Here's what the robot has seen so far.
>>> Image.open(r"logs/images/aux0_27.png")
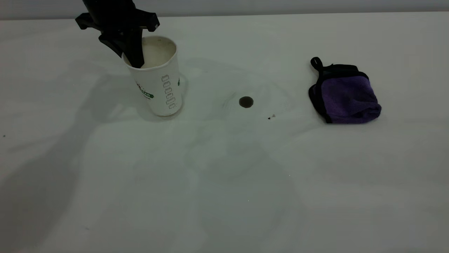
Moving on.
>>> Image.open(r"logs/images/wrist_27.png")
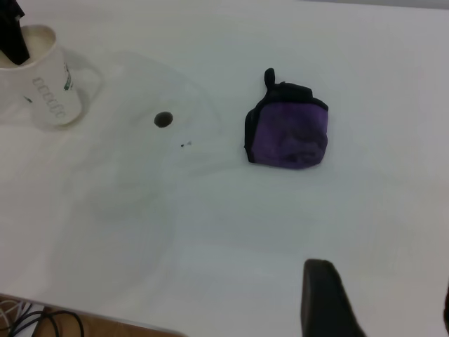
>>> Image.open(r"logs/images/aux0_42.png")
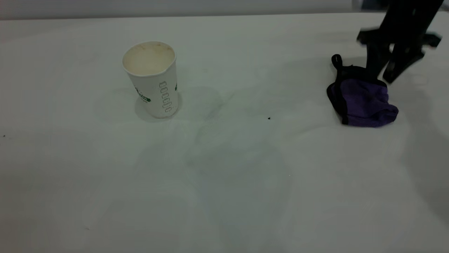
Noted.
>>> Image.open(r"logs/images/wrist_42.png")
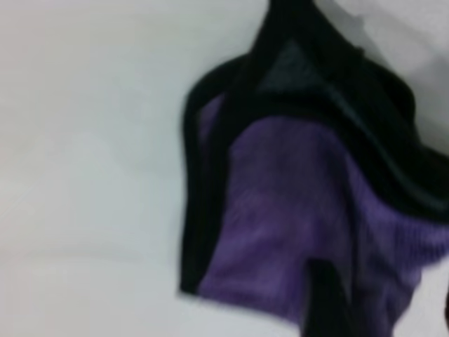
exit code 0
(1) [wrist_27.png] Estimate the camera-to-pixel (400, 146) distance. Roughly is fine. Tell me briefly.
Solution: Roughly 57 cm from the viewpoint.
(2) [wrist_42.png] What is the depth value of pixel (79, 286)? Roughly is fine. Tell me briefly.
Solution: Maybe 25 cm.
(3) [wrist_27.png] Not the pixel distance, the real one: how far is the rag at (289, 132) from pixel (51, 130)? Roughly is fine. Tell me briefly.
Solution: I get 35 cm.
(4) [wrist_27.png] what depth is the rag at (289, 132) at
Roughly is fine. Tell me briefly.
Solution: Depth: 57 cm.
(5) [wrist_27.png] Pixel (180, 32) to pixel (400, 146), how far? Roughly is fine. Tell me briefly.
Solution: My estimate is 41 cm.
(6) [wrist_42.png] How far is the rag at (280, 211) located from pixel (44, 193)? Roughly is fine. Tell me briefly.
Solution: I get 13 cm.
